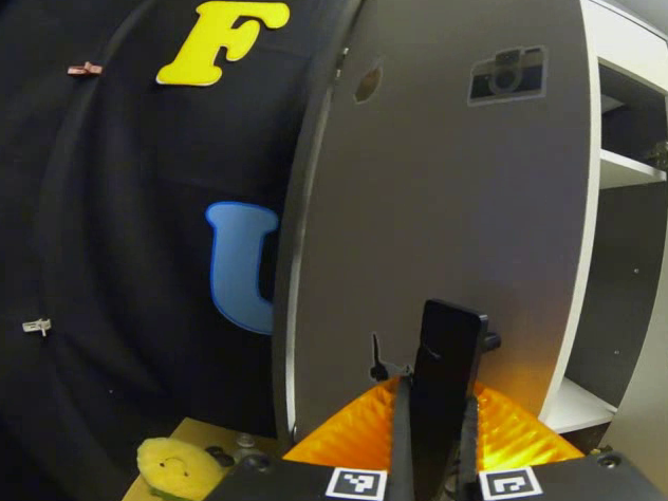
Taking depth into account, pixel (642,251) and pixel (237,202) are 77.1 cm apart.
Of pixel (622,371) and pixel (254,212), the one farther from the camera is pixel (254,212).
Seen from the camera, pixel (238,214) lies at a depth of 71.1 cm.
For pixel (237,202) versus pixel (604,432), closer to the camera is pixel (604,432).
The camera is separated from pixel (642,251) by 35.8 cm.
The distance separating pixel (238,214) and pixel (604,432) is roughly 84.7 cm.
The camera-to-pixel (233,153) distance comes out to 69.7 cm.
